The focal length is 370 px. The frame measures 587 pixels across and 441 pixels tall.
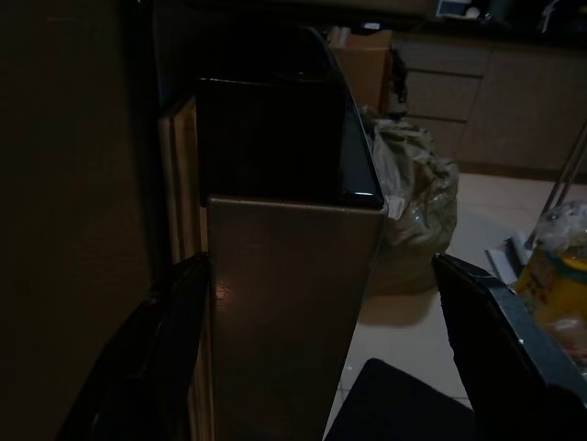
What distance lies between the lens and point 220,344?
0.394ft

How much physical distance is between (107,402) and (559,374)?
0.078m

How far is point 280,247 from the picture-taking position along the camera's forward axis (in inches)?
4.07

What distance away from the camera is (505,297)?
78 millimetres

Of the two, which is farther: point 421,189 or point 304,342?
point 421,189

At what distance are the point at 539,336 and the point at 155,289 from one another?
0.080 m

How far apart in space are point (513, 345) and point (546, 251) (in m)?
1.179

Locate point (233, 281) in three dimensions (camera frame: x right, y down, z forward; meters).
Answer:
(-0.018, 0.018, 0.107)

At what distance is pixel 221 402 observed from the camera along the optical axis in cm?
14.6

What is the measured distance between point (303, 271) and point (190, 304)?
0.116ft

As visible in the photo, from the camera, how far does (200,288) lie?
95 millimetres

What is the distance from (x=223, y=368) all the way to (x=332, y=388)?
0.059m

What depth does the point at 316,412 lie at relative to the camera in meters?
0.140

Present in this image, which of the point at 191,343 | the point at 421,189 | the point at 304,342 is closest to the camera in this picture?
the point at 191,343

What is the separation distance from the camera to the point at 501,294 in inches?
3.10

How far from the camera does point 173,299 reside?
0.263ft

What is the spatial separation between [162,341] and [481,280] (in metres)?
0.072

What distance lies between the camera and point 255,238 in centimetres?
10.4

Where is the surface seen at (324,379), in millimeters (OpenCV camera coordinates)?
(12, 63, 144)

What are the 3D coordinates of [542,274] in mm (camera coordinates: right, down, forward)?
(734, 153, 1050)

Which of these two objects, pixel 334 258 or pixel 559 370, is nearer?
pixel 559 370

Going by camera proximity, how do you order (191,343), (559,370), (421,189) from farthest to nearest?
(421,189) → (191,343) → (559,370)
